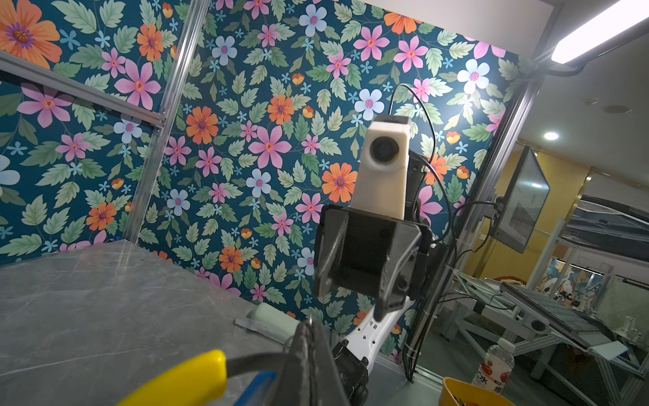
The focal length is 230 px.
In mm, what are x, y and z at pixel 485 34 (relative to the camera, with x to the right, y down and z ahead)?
(520, -477, 677)

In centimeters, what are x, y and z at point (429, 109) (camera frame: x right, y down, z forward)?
(35.3, -26.7, 67.5)

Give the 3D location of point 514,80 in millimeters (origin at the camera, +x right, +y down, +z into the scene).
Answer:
(576, -329, 640)

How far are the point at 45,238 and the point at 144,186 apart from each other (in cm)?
27.2

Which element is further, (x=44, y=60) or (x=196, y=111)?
(x=196, y=111)

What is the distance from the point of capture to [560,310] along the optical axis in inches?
20.67

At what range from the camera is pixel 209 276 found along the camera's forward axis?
31.58 inches

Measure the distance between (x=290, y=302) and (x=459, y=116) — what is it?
29.90 inches

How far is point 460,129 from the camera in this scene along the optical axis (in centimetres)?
66.9

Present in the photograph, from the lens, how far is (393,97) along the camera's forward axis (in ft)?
2.249

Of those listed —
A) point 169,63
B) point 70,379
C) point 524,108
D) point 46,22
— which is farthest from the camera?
point 169,63

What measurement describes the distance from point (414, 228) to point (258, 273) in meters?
0.688

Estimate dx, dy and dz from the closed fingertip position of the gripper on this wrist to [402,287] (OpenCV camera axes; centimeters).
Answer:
(7.4, 1.1, 8.8)

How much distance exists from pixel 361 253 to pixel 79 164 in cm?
76.7

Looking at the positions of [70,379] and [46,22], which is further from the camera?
[46,22]

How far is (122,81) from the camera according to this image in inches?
24.19

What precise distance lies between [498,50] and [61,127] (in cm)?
114.1

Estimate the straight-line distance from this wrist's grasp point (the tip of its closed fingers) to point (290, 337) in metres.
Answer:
0.584

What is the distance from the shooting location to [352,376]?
64mm

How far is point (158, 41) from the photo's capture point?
2.189 ft

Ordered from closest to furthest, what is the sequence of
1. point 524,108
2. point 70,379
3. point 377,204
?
point 377,204 < point 70,379 < point 524,108

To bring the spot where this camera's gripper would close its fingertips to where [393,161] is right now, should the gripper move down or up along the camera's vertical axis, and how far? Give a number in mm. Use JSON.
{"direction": "up", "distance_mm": 83}

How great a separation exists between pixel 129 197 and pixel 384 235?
0.884 m

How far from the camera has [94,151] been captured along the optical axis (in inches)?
24.21

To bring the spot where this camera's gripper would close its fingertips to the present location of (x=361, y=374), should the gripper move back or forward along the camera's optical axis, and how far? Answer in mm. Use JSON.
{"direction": "forward", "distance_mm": 269}

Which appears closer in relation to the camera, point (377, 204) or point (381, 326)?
point (377, 204)

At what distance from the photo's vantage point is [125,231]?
79.5 cm
